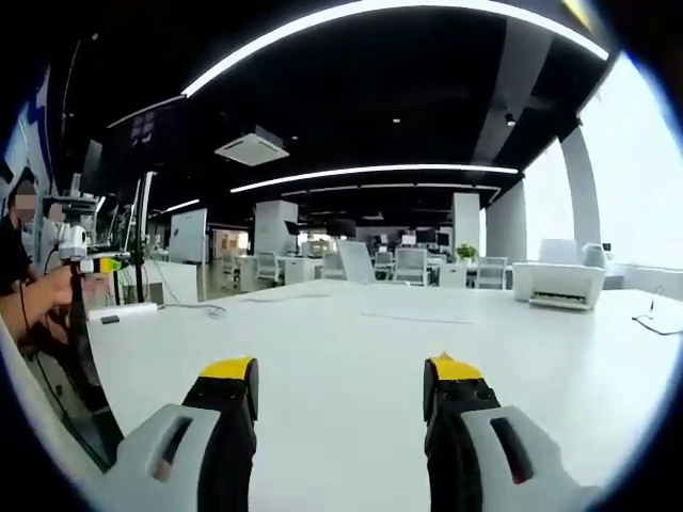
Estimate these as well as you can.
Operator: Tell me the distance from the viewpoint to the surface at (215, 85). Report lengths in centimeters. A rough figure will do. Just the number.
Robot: 167
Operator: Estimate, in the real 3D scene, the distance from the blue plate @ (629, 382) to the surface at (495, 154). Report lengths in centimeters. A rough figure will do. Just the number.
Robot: Can't see any blue plate.
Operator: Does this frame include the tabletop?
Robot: Yep.
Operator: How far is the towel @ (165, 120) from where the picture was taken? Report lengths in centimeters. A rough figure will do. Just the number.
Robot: Not in view.
